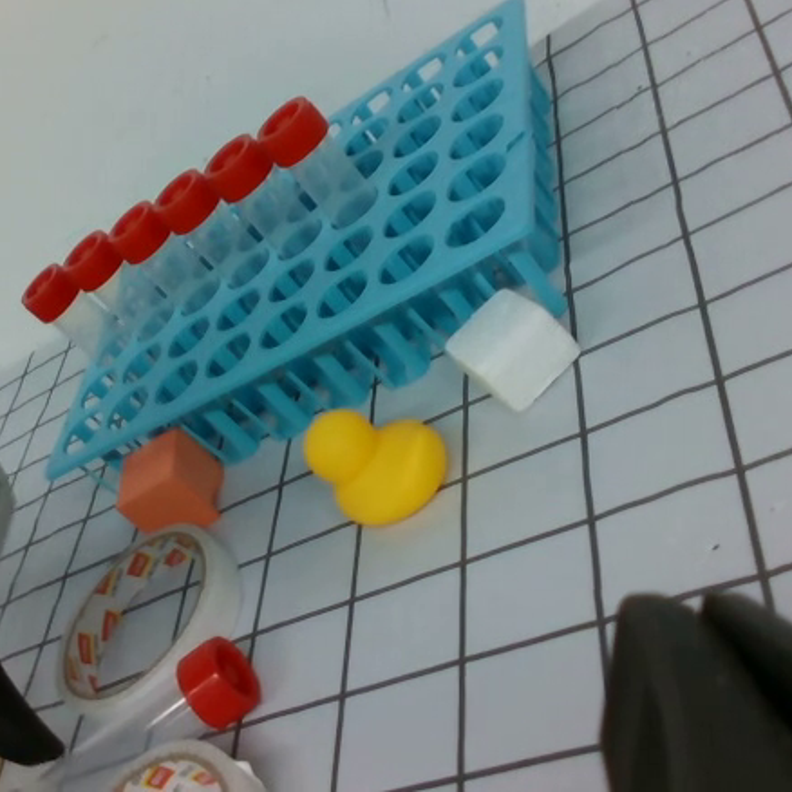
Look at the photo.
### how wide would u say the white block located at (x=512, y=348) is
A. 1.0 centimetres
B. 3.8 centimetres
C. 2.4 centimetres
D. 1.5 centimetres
B

